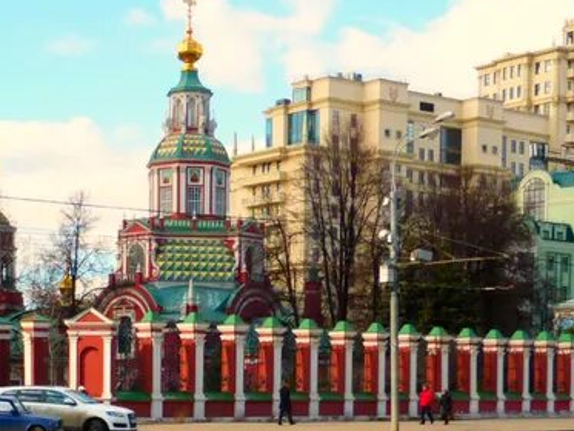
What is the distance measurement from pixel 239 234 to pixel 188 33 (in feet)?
42.2

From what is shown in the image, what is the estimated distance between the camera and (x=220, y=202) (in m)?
74.0

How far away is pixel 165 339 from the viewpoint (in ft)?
156

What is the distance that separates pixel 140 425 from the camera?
4298 centimetres

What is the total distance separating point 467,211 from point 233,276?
13.3 m

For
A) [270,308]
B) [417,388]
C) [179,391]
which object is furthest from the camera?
[270,308]

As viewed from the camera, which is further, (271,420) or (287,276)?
(287,276)

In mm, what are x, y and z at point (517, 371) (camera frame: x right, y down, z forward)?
(9668, 6543, 57903)

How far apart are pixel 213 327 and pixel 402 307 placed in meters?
23.1

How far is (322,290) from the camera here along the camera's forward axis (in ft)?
243

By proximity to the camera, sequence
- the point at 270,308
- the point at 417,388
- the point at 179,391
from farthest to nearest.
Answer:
the point at 270,308, the point at 417,388, the point at 179,391

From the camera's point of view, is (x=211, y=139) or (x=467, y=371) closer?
(x=467, y=371)

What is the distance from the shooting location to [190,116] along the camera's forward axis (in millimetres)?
75624

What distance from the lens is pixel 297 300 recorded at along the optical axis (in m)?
77.8

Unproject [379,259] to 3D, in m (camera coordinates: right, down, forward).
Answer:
(4.61, 2.19, 68.58)

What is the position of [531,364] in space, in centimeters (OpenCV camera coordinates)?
(1057, 641, 5972)

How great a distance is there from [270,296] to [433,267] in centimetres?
841

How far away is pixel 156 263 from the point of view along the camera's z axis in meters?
70.2

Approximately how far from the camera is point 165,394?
4529cm

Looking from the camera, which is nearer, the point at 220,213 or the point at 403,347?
the point at 403,347

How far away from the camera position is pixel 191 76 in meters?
76.0

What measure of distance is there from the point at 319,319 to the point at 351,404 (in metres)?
21.6

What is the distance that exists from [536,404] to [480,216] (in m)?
17.9
